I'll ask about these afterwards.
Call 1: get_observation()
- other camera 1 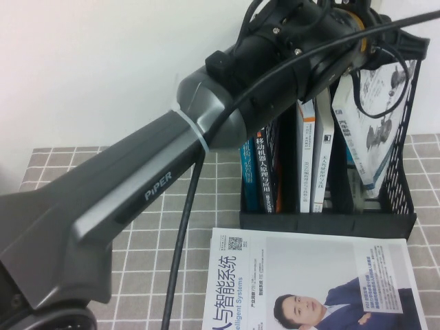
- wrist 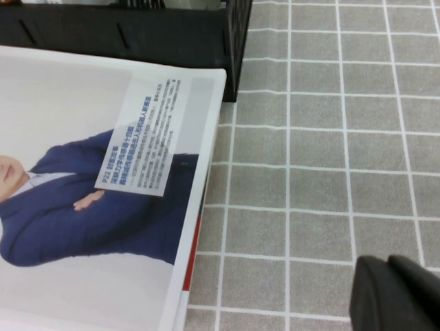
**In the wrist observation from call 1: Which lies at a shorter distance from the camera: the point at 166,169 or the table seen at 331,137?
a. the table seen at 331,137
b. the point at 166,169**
b

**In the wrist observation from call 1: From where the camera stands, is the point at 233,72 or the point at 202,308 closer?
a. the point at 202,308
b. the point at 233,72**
a

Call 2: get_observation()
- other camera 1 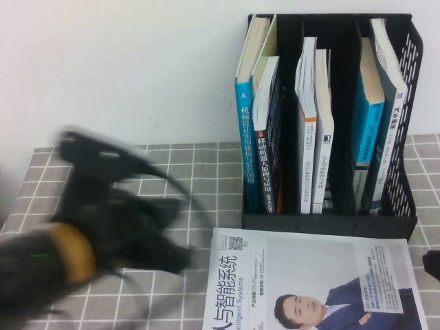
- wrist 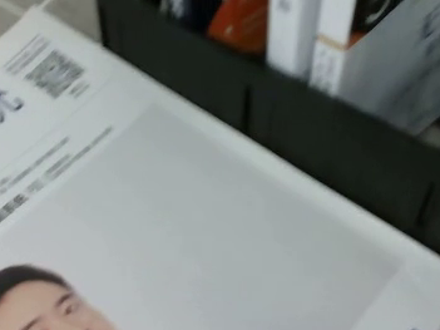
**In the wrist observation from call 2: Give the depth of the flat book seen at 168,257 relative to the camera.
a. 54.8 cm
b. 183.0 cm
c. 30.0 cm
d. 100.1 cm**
c

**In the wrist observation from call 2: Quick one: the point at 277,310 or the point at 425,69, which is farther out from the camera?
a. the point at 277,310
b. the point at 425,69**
b

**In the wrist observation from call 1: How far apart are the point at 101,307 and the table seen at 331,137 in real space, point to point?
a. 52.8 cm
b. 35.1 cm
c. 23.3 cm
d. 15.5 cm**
c

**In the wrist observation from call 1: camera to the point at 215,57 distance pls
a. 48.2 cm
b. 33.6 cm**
b

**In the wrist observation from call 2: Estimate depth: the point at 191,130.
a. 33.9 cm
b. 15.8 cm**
a

